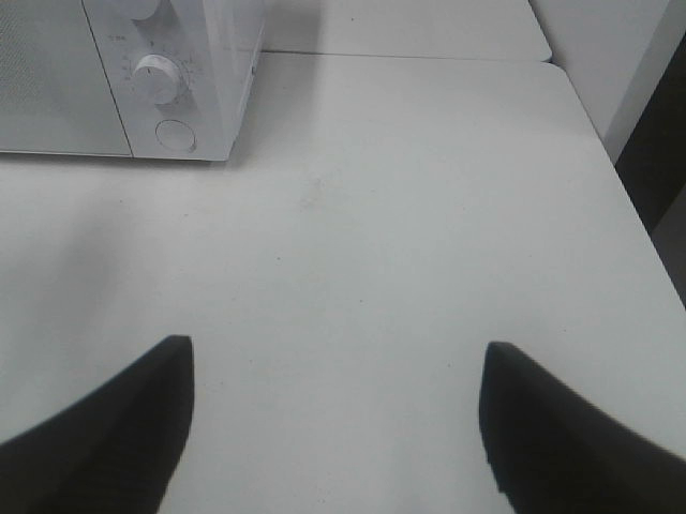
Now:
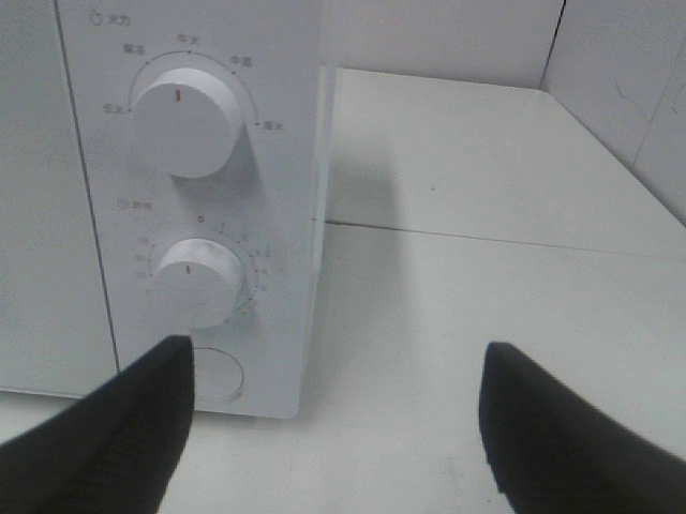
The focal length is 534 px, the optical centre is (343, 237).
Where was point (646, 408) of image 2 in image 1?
[447, 152]
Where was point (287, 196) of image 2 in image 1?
[194, 27]
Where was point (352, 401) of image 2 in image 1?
[266, 156]
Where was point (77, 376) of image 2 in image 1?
[105, 141]
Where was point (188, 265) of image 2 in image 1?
[148, 68]
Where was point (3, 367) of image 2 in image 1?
[64, 138]
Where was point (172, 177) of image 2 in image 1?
[132, 20]
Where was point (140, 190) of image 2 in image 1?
[117, 28]
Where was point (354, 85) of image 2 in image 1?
out of view
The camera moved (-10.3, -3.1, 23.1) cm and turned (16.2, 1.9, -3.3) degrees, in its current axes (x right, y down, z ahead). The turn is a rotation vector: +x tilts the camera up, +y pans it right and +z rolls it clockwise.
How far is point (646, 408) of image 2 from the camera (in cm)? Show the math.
Same point in image 1: (447, 152)
Lens distortion: small
Without the rotation = (447, 152) rotated by (-16.2, -1.9, 3.3) degrees = (429, 310)
Shift in x = 429 − 646 = -217 px
Pixels from centre = 429 − 343 = 86 px
Depth = (focal length × move right − pixels from centre × move ahead) / shift = (534 × (-10.3) − 86 × 23.1) / (-217) = (-5500.2 − 1986.6) / (-217) = -7486.8 / (-217) = 34.5 cm
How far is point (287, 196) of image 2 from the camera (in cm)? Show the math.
Same point in image 1: (194, 27)
Lens distortion: small
Without the rotation = (194, 27) rotated by (-16.2, -1.9, 3.3) degrees = (193, 179)
Shift in x = 193 − 287 = -94 px
Pixels from centre = 193 − 343 = -150 px
Depth = (focal length × move right − pixels from centre × move ahead) / shift = (534 × (-10.3) − (-150) × 23.1) / (-94) = (-5500.2 − (-3465)) / (-94) = -2035.2 / (-94) = 21.7 cm
